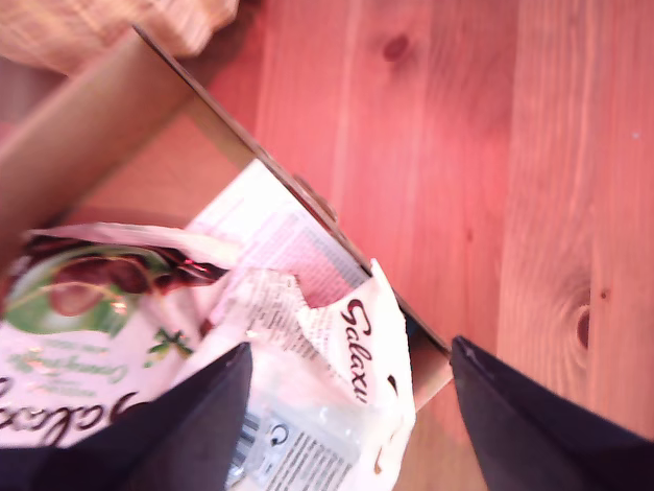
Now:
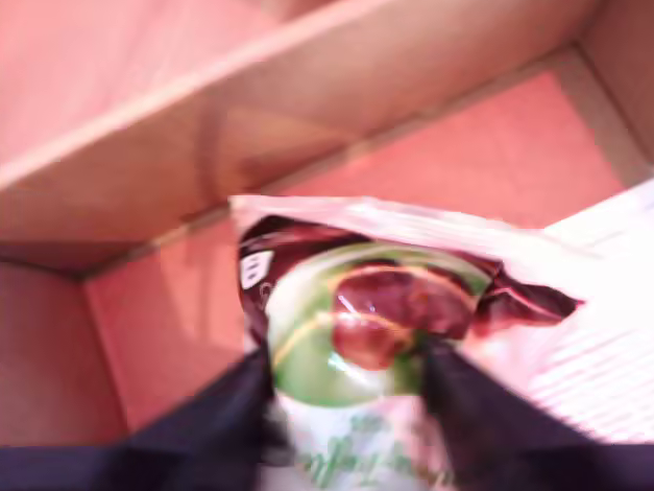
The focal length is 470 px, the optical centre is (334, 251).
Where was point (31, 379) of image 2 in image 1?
out of view
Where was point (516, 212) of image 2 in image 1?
[186, 206]
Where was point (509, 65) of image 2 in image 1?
[156, 117]
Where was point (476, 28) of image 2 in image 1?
[93, 123]
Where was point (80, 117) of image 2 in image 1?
out of view
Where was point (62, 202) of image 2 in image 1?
out of view
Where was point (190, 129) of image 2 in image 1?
out of view
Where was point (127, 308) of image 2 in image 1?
out of view
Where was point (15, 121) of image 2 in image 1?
out of view
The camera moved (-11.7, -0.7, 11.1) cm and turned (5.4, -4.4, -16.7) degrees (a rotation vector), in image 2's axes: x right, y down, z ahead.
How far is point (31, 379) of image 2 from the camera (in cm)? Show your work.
Same point in image 1: out of view, so can't triangulate
Estimated depth ≈ 12.7 cm
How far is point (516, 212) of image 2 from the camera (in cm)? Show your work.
Same point in image 1: (186, 206)
Lens distortion: small
Without the rotation = (186, 206) rotated by (-5.4, 4.4, 16.7) degrees = (238, 216)
Shift in x = 238 − 516 = -278 px
Pixels from centre = 238 − 334 = -96 px
Depth = (focal length × move right − pixels from centre × move ahead) / shift = (470 × (-11.7) − (-96) × 11.1) / (-278) = (-5499 − (-1065.6)) / (-278) = -4433.4 / (-278) = 15.9 cm
